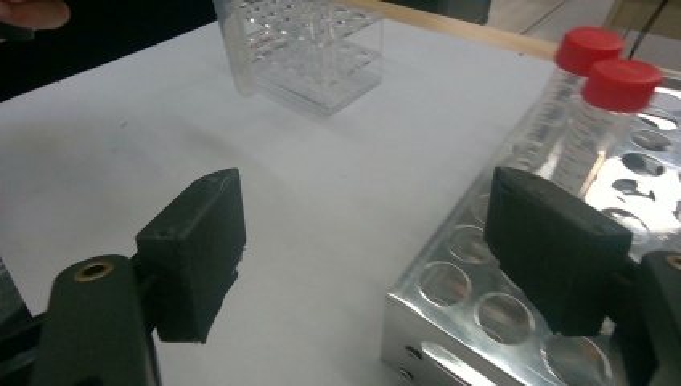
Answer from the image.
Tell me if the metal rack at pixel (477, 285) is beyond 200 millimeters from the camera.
No
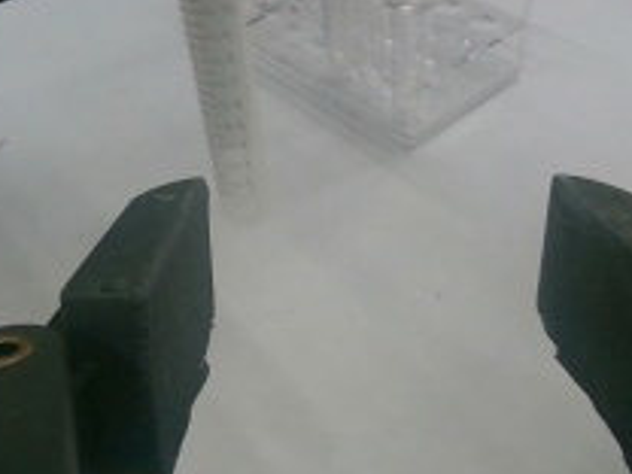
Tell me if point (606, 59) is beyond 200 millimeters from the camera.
Yes
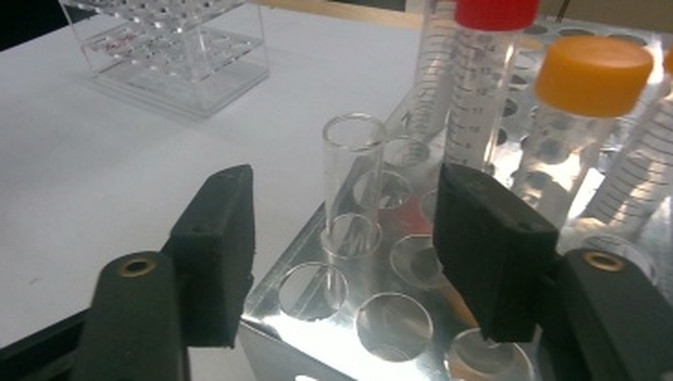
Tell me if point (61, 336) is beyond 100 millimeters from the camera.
No
